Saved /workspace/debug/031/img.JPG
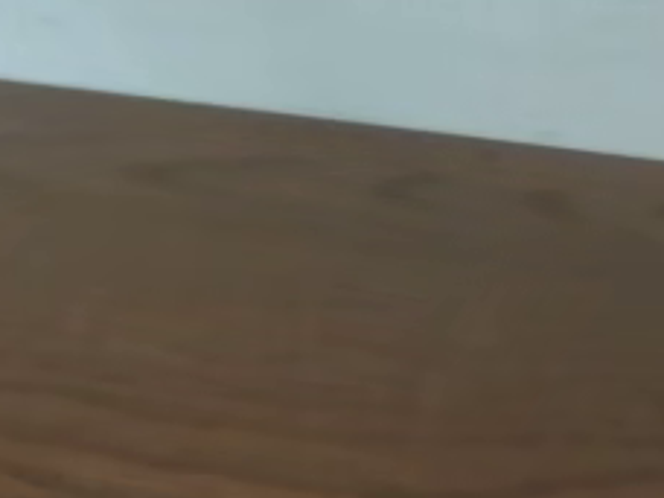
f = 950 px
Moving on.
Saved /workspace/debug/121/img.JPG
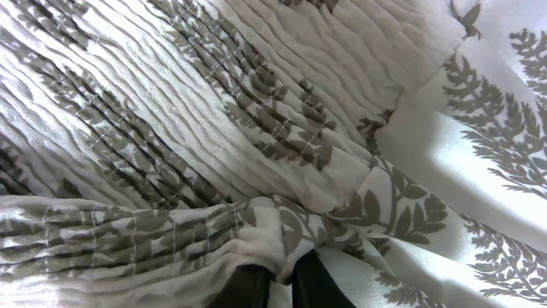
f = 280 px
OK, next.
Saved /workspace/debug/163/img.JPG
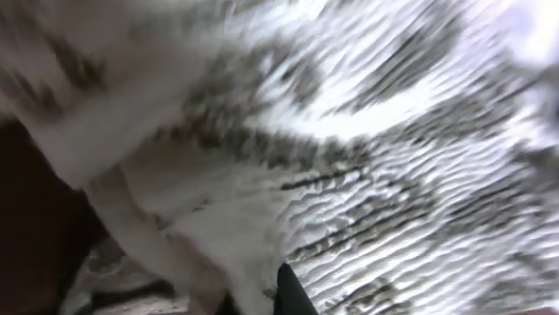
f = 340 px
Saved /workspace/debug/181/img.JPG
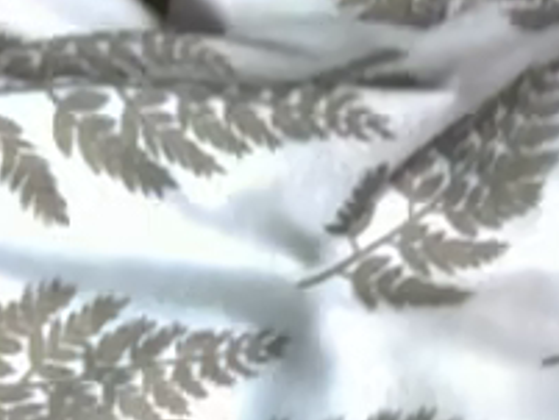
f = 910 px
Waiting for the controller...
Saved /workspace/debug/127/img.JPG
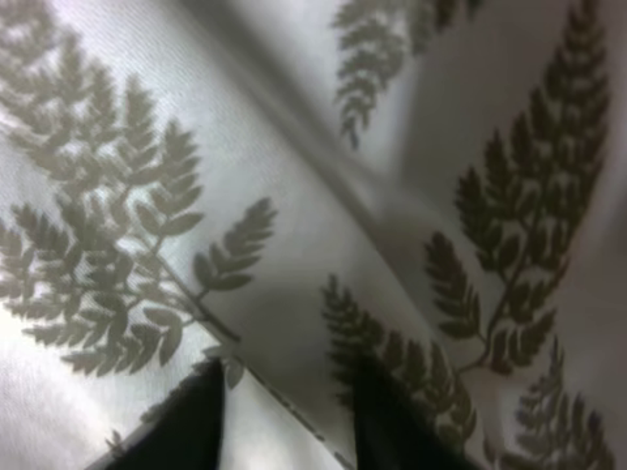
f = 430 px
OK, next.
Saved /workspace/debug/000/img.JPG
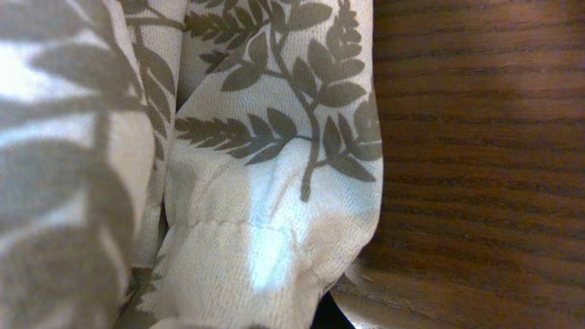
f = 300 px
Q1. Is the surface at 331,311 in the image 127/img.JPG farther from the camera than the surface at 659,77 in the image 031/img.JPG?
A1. No.

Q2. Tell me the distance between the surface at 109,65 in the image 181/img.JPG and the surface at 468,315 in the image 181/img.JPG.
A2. 4 in.

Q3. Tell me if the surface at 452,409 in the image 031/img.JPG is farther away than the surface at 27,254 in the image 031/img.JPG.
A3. No.

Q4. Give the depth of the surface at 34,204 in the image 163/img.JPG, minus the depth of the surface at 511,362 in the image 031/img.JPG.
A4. -13 in.

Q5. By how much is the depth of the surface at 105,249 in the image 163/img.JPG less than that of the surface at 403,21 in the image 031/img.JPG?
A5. 19 in.

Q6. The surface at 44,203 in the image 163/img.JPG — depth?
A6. 3 in.

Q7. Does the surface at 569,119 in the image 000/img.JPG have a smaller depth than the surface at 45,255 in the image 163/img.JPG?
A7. Yes.

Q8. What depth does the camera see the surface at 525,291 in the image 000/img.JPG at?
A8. 3 in.

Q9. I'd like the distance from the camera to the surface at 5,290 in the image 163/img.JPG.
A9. 3 in.

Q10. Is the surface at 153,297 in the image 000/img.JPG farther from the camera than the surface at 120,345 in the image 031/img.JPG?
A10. No.

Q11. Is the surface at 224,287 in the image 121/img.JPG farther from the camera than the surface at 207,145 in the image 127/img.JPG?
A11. No.

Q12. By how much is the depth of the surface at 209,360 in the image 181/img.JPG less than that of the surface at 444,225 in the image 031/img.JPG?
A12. 12 in.

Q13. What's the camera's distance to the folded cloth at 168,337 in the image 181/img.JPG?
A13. 8 in.

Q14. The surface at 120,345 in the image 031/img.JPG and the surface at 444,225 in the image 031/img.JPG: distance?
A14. 7 in.

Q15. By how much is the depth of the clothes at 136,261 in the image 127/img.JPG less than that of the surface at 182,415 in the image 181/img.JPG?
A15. 5 in.

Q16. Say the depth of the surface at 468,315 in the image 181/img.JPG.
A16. 8 in.

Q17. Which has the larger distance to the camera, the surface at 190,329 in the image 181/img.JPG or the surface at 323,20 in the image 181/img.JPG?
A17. The surface at 323,20 in the image 181/img.JPG.

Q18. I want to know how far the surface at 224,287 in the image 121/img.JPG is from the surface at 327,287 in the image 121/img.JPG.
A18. 1 in.

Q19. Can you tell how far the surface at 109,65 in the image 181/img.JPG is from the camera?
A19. 9 in.

